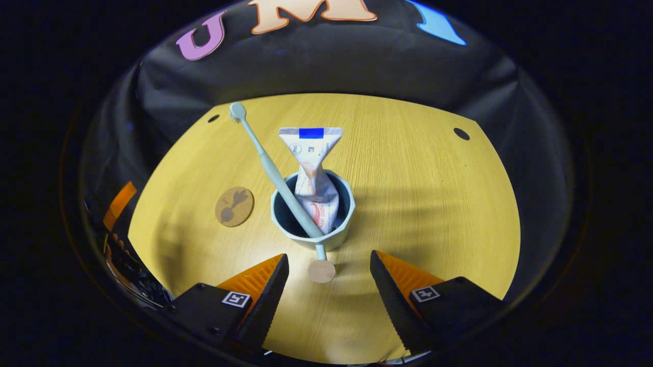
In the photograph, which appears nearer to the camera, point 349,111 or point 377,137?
point 377,137

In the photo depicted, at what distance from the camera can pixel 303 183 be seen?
0.14 m

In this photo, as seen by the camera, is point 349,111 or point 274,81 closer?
point 349,111

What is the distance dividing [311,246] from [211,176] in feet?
0.99

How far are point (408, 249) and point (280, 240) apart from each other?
18.0cm

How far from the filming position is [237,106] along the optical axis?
0.395 feet

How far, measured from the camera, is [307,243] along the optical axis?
5.01 inches

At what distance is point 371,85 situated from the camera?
429 millimetres

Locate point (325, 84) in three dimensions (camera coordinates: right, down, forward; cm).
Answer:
(-0.4, -40.7, 45.6)

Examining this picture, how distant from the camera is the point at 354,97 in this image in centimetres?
45.4

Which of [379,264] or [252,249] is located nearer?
[379,264]

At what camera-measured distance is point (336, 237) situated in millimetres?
136

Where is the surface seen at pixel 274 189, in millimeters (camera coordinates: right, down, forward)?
(-89, 2, 268)

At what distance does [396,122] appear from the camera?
1.176 ft

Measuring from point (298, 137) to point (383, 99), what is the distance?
478 millimetres

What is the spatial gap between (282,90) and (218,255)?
611 mm

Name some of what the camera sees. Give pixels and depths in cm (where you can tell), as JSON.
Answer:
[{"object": "cup", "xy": [338, 236]}, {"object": "coaster", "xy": [234, 206], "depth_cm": 25.2}, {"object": "desk", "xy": [433, 204], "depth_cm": 22.7}, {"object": "toothbrush", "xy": [270, 168], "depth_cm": 13.6}]

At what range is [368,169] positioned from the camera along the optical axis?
276 mm
